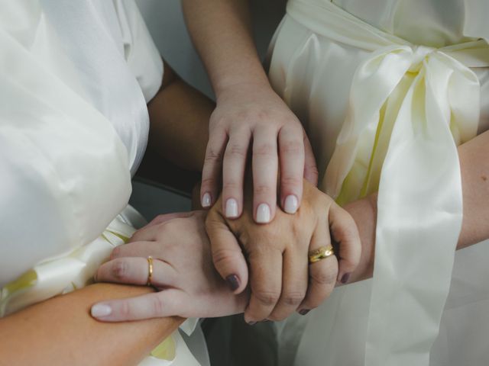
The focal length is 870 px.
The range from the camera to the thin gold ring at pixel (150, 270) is 0.525 meters.
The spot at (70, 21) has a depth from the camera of 0.574 meters.
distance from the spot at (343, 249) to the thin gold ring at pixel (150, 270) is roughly 0.120 meters
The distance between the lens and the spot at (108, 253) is 0.555 meters.
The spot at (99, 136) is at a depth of 0.527 meters.
